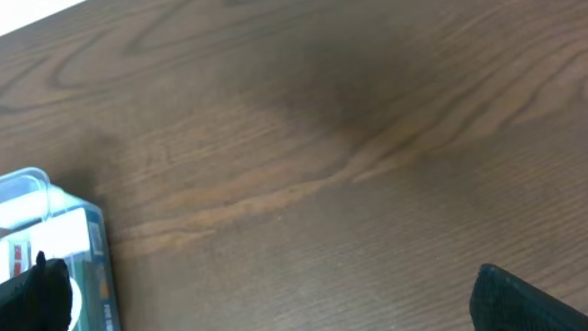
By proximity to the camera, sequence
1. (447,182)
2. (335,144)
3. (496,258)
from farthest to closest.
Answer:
1. (335,144)
2. (447,182)
3. (496,258)

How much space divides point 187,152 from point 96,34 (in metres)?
0.214

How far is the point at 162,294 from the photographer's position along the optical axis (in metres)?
0.384

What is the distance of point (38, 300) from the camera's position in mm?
81

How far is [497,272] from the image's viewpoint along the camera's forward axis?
8.8 cm

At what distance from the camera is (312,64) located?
434 millimetres

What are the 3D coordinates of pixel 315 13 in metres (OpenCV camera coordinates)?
(0.024, -0.172, 0.452)

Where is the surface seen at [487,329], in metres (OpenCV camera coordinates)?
(0.041, 0.035, 0.090)

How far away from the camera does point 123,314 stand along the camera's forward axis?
384 millimetres

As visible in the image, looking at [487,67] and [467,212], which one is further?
[487,67]

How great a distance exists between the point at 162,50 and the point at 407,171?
1.012 ft

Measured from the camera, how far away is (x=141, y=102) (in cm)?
45.1

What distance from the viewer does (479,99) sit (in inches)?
15.60

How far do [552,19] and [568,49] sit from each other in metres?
0.036

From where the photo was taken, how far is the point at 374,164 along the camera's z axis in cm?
39.2

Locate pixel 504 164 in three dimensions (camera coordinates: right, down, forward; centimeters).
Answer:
(18.9, -0.1, 37.5)

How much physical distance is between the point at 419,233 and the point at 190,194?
22.2 cm

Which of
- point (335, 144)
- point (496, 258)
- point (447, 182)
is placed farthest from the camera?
point (335, 144)

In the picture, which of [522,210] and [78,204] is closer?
[522,210]

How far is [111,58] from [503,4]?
0.443 meters

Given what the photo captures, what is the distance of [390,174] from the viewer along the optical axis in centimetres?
38.7

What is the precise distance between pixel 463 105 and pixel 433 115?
0.030 meters
